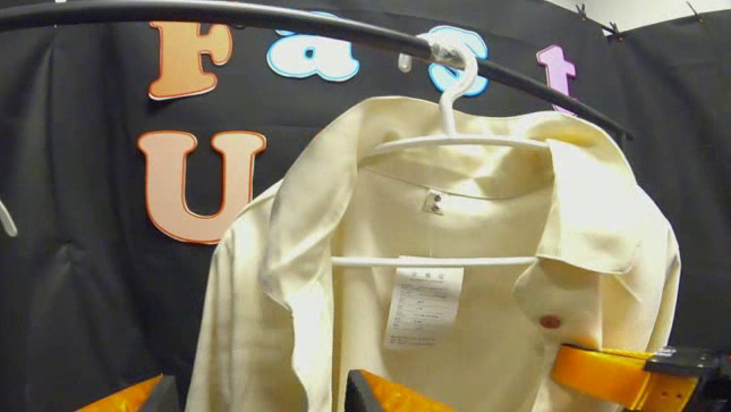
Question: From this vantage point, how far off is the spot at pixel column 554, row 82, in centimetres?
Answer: Around 106.2 centimetres

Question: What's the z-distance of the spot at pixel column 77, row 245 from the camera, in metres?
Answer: Around 0.776 metres

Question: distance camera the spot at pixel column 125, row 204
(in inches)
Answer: Around 33.6 inches

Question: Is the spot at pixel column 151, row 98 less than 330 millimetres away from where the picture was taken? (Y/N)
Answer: N

